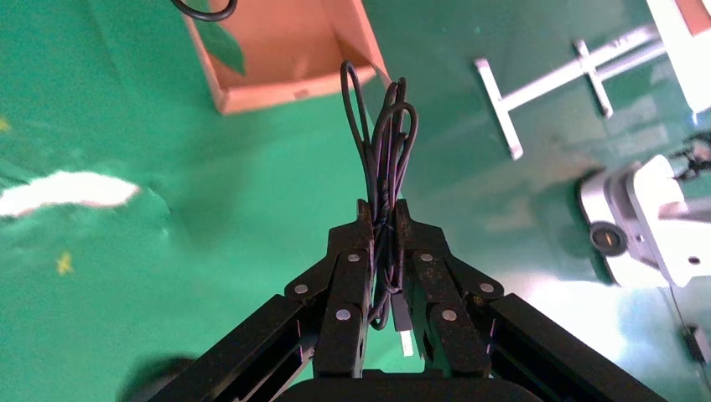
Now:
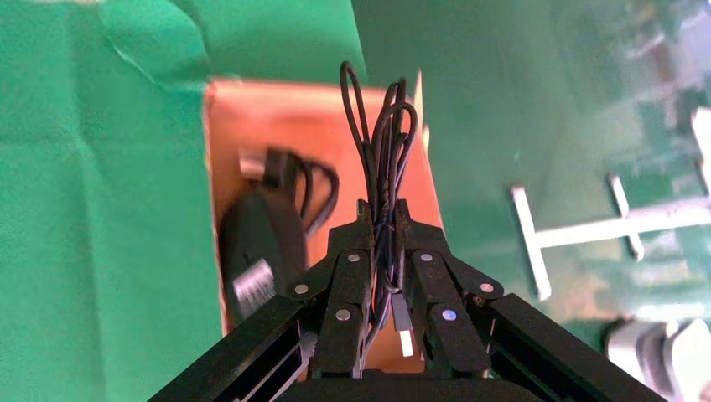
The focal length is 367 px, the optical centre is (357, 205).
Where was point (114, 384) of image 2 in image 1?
[132, 84]
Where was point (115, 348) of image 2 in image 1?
[126, 63]
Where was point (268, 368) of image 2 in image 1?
on the gripper
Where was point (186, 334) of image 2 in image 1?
[174, 60]
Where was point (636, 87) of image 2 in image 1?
out of view
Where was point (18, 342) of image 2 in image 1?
[61, 51]
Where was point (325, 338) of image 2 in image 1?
on the gripper
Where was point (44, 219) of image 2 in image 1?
out of view
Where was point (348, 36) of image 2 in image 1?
out of view
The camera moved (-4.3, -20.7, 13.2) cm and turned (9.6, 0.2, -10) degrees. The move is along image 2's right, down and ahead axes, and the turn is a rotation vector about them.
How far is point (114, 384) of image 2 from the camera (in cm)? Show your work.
Same point in image 1: (132, 84)
Lens distortion: small
Without the rotation = (132, 84) rotated by (-9.6, -0.2, 10) degrees = (159, 114)
Parallax in y = 114 - 384 = -270 px
Pixels from centre = 114 - 205 = -91 px
Depth = (focal length · move down - pixels from centre · move ahead) / parallax = (367 · (-20.7) - (-91) · 13.2) / (-270) = (-7596.9 - (-1201.2)) / (-270) = -6395.7 / (-270) = 23.7 cm
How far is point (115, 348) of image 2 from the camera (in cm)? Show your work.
Same point in image 1: (126, 63)
Lens distortion: small
Without the rotation = (126, 63) rotated by (-9.6, -0.2, 10) degrees = (159, 94)
Parallax in y = 94 - 348 = -254 px
Pixels from centre = 94 - 205 = -111 px
Depth = (focal length · move down - pixels from centre · move ahead) / parallax = (367 · (-20.7) - (-111) · 13.2) / (-254) = (-7596.9 - (-1465.2)) / (-254) = -6131.7 / (-254) = 24.1 cm
